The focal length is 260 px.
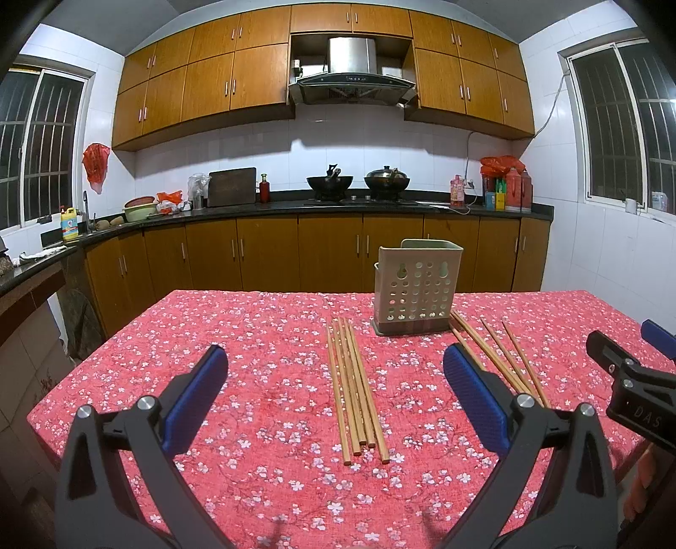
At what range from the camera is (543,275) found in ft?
5.378

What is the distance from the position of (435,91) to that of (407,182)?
29.51 inches

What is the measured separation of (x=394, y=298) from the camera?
0.387 metres

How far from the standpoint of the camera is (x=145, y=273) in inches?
58.26

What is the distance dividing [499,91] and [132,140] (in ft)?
9.891

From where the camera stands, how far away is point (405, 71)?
154.3 cm

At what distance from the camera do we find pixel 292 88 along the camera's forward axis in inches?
55.75

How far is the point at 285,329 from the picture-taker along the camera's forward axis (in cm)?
42.2

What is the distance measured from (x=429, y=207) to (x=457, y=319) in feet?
3.987

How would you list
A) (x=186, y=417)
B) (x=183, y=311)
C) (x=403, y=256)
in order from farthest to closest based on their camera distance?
(x=183, y=311), (x=403, y=256), (x=186, y=417)

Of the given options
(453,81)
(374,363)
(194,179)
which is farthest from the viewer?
(194,179)

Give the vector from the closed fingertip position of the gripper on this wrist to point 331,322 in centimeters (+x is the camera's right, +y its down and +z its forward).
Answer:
(-0.9, 4.7, 31.9)

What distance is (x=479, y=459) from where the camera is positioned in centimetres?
17.2

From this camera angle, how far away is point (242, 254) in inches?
60.03

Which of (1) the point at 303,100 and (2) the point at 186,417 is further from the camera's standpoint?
(1) the point at 303,100

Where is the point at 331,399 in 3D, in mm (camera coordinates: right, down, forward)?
(-6, 140, 272)

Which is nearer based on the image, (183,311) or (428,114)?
(183,311)

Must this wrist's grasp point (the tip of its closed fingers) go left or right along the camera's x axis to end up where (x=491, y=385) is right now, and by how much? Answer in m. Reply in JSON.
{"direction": "right", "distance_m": 0.055}

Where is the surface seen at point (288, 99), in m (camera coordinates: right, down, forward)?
(-0.328, -1.195, 1.446)

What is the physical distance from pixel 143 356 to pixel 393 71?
2.424 meters

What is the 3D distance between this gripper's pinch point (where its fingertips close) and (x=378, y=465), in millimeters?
150

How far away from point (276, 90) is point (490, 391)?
1894 mm

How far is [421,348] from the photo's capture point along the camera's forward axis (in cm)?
36.6

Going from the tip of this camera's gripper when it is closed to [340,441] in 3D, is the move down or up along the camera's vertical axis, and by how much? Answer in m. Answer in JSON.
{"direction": "down", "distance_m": 0.125}

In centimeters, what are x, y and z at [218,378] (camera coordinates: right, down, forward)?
(-5.0, 4.4, 9.6)

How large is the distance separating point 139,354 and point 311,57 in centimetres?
232.3
